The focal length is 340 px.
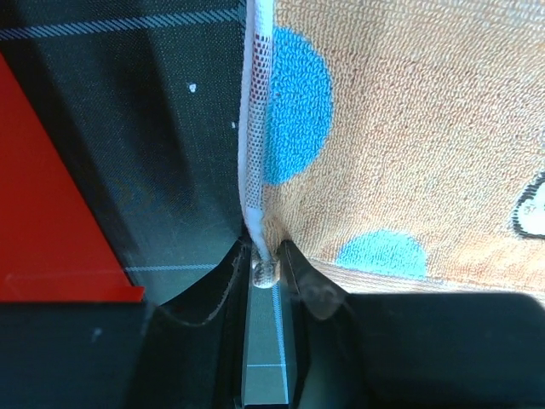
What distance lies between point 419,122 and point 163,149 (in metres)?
0.090

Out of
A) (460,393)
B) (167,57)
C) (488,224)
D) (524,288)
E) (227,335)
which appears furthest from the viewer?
(524,288)

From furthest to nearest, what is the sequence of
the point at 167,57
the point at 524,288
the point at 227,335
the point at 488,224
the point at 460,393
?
the point at 524,288 > the point at 488,224 > the point at 167,57 > the point at 227,335 > the point at 460,393

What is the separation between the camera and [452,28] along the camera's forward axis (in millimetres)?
92

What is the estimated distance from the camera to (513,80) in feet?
0.327

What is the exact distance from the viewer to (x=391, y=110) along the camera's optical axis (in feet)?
0.352

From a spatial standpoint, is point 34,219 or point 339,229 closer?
point 34,219

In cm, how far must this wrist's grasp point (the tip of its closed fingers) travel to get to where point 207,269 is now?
3.7

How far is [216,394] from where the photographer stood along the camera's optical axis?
0.208 ft

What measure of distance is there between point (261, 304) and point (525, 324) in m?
0.162

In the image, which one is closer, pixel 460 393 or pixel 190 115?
pixel 460 393

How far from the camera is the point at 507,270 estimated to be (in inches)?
5.85

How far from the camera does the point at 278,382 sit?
251 mm

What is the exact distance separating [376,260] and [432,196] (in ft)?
0.126

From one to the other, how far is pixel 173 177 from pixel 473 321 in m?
0.117

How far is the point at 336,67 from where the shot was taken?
0.328 feet

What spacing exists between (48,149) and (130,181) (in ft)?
0.097

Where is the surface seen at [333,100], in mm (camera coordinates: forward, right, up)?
(106, 19, 34)

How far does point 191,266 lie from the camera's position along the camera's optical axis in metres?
0.165

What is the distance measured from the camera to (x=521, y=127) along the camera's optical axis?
0.108 metres

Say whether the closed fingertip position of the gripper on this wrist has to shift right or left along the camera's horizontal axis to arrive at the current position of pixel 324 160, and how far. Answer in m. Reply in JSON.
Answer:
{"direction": "right", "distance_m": 0.021}

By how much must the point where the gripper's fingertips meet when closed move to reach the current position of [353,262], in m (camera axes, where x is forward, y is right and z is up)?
(0.001, 0.039, -0.007)

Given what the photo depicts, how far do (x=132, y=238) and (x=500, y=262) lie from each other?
0.541 ft

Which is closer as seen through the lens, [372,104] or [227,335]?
[227,335]

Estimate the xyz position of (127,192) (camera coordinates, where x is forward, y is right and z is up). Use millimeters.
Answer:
(136, -60, 5)

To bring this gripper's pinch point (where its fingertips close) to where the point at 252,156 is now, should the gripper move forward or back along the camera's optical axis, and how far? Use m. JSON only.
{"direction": "back", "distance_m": 0.034}

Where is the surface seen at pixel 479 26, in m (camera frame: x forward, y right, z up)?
(0.092, 0.057, 0.050)
